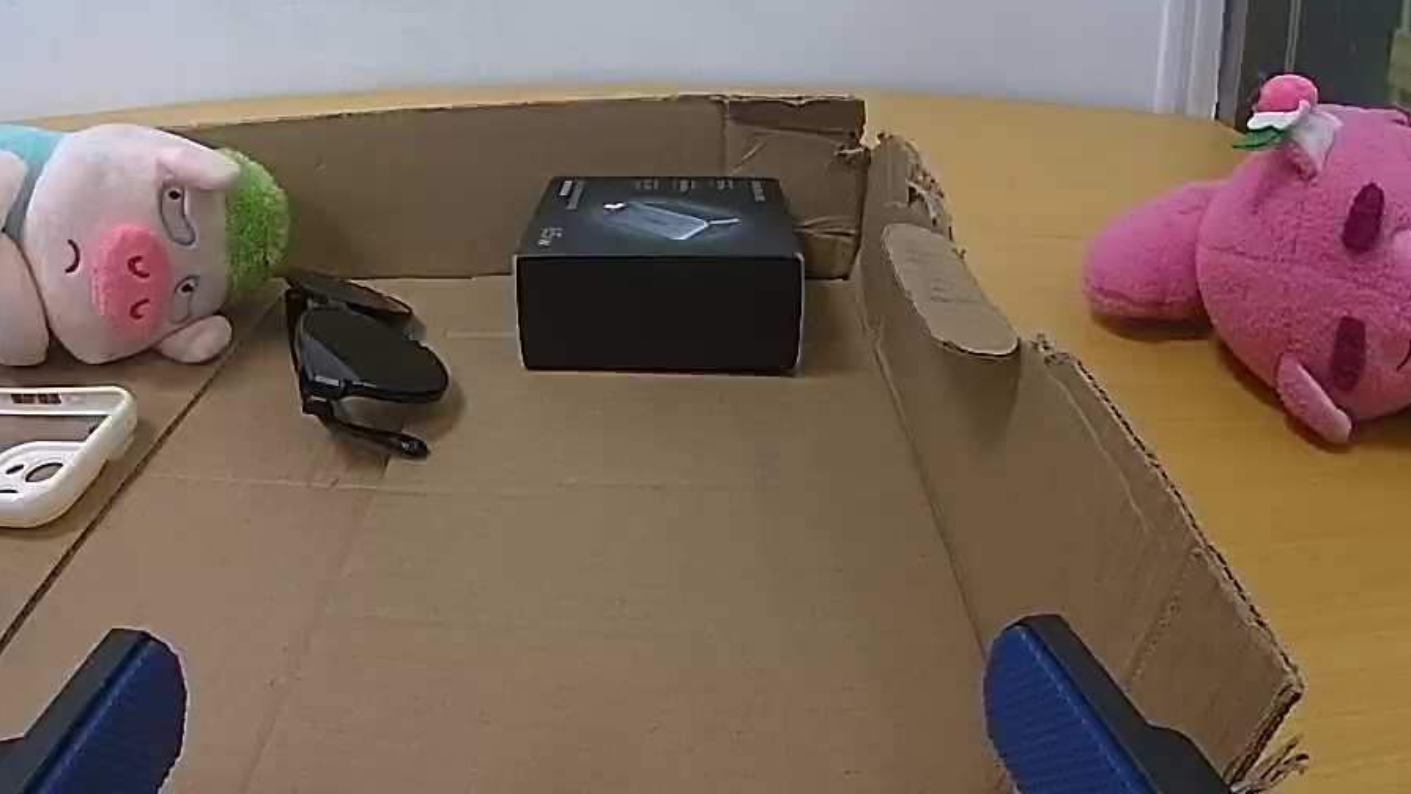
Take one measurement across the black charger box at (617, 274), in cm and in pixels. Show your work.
Real size ≈ 10.1 cm
Edges: (514, 274), (803, 274)
Apparent size = 803 − 514 = 289 px
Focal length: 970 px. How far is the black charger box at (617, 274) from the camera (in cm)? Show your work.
Distance = focal length × real size ÷ apparent size = 970 × 10.1 ÷ 289 = 33.9 cm
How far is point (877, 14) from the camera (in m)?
0.82
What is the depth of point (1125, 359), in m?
0.36
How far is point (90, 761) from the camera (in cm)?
8.3
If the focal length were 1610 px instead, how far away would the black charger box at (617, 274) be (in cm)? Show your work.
Distance = focal length × real size ÷ apparent size = 1610 × 10.1 ÷ 289 = 56.3 cm
